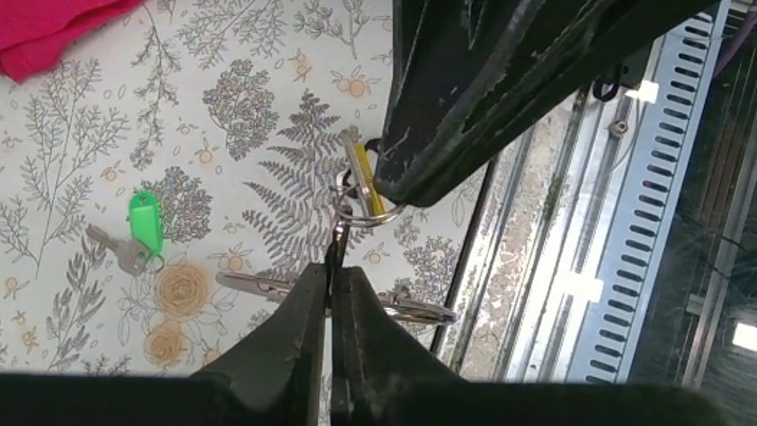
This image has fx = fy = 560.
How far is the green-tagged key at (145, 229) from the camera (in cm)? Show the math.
True size ≈ 4.6 cm
Edge pixels: (142, 190), (148, 253)
Apparent size = √((148 − 142)² + (253 − 190)²) = 63 px
Distance from the camera = focal length × true size / apparent size = 560 × 4.6 / 63 = 40.9 cm
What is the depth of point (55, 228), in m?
0.409
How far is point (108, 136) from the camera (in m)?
0.415
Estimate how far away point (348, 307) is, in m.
0.107
